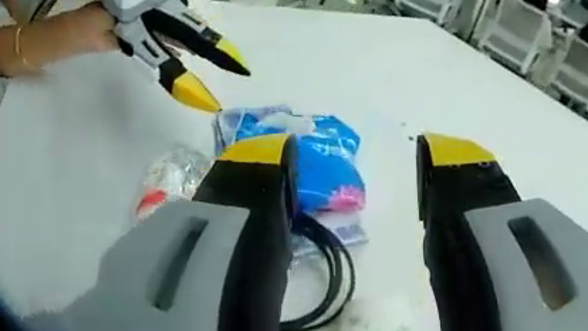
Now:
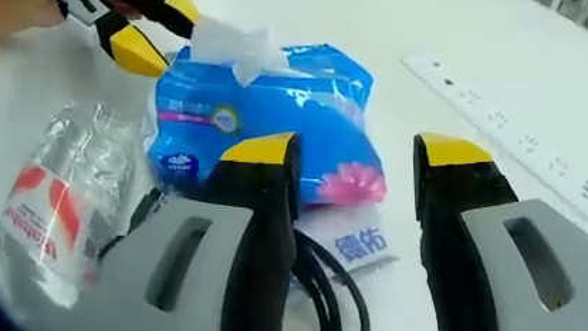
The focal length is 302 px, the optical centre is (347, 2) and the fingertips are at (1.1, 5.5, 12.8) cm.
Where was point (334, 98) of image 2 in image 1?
[339, 150]
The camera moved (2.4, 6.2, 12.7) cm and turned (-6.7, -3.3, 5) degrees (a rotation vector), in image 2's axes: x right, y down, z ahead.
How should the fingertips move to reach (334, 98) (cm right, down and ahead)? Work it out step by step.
Same point in image 1: (339, 150)
Lens distortion: too large to triangulate
Depth by eye ≈ 14.6 cm
Right of the camera ≈ -0.6 cm
Down from the camera ≈ 4.8 cm
Offset = (right, down, depth) - fingertips = (-0.6, 4.8, 14.6) - (1.1, 5.5, 12.8) = (-1.7, -0.7, 1.8) cm
Between the fingers? no
